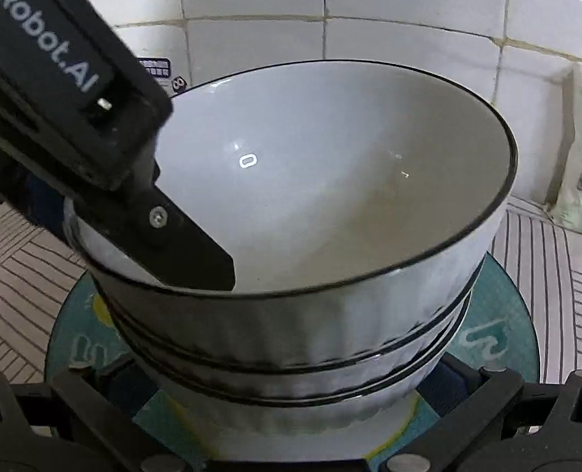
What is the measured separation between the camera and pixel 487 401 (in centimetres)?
7.0

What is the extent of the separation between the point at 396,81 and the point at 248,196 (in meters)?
0.065

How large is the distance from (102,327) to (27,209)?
68mm

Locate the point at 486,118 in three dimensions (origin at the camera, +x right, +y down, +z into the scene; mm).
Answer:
(52, -32, 98)

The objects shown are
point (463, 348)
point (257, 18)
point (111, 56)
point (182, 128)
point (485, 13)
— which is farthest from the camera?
point (257, 18)

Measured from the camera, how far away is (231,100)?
13.8 cm

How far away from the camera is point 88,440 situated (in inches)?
2.50

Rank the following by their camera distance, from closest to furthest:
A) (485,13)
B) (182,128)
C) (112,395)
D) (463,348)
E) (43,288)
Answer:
(112,395) < (182,128) < (463,348) < (43,288) < (485,13)

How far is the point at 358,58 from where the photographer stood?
334 mm

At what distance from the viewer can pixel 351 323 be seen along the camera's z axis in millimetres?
65

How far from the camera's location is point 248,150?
0.145m

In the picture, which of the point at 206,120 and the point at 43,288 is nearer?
the point at 206,120

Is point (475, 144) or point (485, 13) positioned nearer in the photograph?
point (475, 144)

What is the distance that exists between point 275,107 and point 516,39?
0.809 ft

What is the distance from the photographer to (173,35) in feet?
1.296

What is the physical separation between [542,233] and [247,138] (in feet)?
0.823

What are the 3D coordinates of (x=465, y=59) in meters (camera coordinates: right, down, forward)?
(0.142, -0.145, 0.293)

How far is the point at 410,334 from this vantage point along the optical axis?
0.244ft

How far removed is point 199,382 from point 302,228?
78 mm

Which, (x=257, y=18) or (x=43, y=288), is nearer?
(x=43, y=288)

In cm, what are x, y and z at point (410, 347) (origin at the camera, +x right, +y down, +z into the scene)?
(2.4, 2.2, 7.7)

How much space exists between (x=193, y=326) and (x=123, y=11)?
468 millimetres

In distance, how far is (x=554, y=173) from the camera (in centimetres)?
30.7
